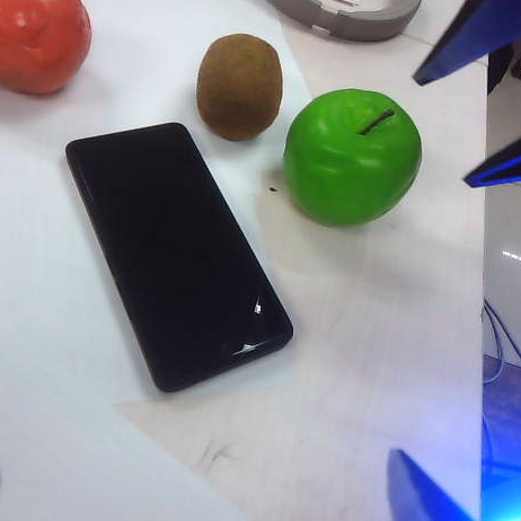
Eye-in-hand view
Rotate this image 180 degrees: would the fruit near <353, 153> then appear higher than the kiwi near <240, 70>?
Answer: Yes.
To drag a selection box from the center of the fruit near <353, 153> to the center of the kiwi near <240, 70> in top-origin pixel coordinates, would the y displacement be positive or negative?
Answer: Negative.
In standard image pixel coordinates, would the check x(the kiwi near <240, 70>) > x(the fruit near <353, 153>) pass?
Answer: No.
If this photo were mirrored left to right, would the fruit near <353, 153> end up on the left half?
Answer: Yes.
